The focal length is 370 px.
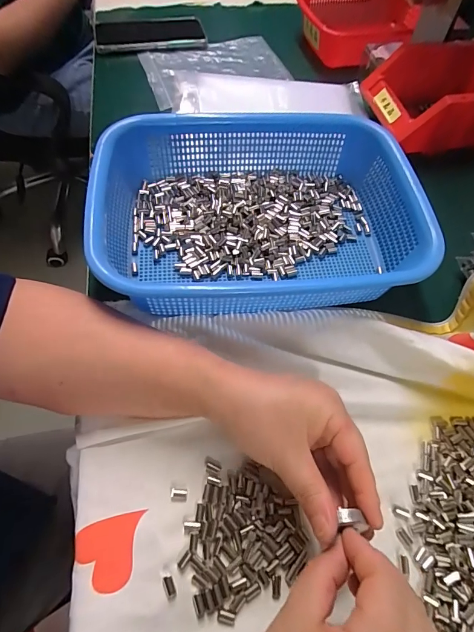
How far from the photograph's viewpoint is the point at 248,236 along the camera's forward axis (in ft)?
1.18

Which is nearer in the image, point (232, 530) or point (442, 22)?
point (232, 530)

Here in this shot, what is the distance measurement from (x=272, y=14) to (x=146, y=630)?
2.846 feet

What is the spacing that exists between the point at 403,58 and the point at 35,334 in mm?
504

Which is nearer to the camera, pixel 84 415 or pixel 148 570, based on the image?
pixel 148 570

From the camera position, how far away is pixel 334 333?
0.974 ft

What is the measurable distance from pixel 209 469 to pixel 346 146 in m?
0.34

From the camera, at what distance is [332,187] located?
0.41 metres

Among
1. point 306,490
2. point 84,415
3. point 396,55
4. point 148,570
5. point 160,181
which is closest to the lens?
point 306,490

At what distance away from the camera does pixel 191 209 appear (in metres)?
0.37

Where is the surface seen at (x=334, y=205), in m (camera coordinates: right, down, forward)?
(0.106, -0.121, 0.389)

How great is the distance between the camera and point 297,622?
0.18 m

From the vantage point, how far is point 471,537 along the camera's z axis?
254 millimetres

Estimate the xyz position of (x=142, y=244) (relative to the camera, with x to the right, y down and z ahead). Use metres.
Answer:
(-0.091, -0.071, 0.355)

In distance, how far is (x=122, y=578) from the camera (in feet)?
0.81

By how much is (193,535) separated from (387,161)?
0.36 metres

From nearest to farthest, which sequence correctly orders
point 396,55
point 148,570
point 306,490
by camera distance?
point 306,490, point 148,570, point 396,55

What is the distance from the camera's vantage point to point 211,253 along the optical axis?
356 millimetres

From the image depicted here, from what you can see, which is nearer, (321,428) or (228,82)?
(321,428)

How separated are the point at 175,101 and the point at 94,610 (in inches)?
20.25

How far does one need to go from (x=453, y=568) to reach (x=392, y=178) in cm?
32.2

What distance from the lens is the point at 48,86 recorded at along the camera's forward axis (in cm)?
70.3

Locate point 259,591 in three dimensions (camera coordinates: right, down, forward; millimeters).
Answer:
(15, 177, 245)
